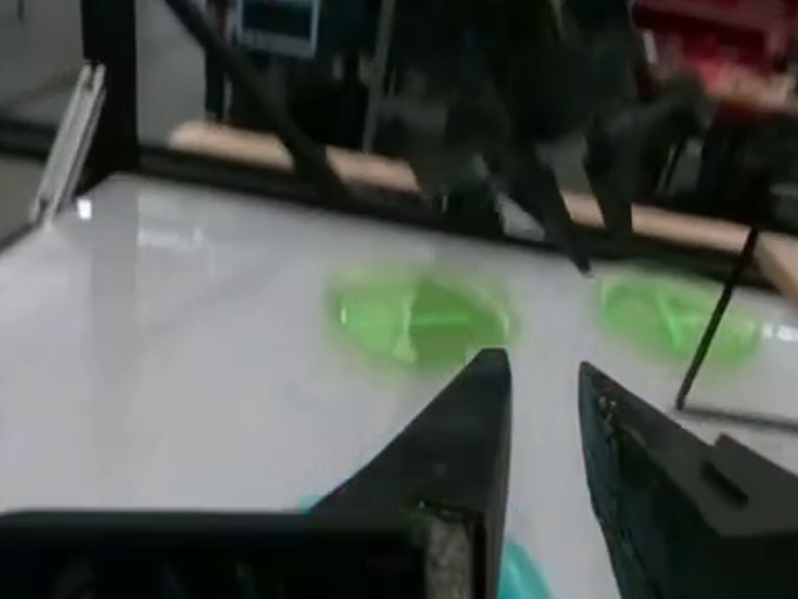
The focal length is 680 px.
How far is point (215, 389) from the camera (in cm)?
41.1
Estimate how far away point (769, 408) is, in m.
0.511
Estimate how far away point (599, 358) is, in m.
0.524
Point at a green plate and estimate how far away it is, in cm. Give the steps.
Location: (412, 315)
Opposite edges: (331, 319), (512, 319)
Span in pixels = 512 - 331 = 181 px
Real span ≈ 14.3 cm
Distance from the camera = focal length × real span / span in pixels = 680 × 14.3 / 181 = 53.7 cm
